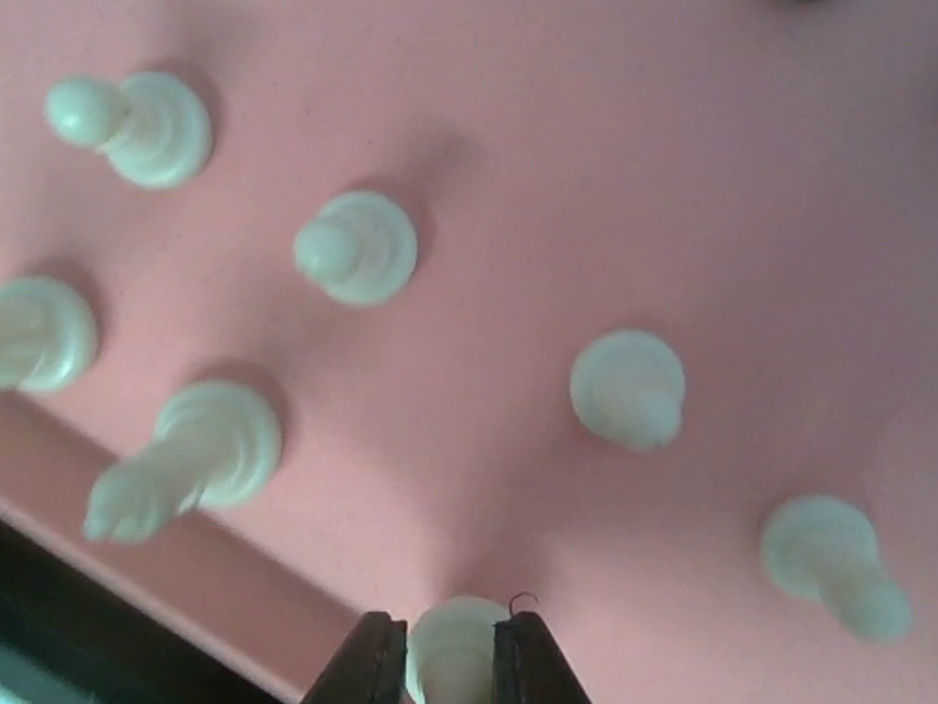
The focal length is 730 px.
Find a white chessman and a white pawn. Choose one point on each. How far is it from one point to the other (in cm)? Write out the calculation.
White chessman: at (28, 340), depth ≈ 10.3 cm
White pawn: at (146, 124), depth ≈ 9.6 cm
Gap in the image plane ≈ 3.4 cm
Depth gap = 10.3 - 9.6 = 0.7 cm
Total distance = √(gap in the image plane² + depth gap²) = √(3.4² + 0.7²) = 3.5 cm
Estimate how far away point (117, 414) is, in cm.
11.7
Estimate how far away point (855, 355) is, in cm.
10.1
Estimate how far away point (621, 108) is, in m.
0.10
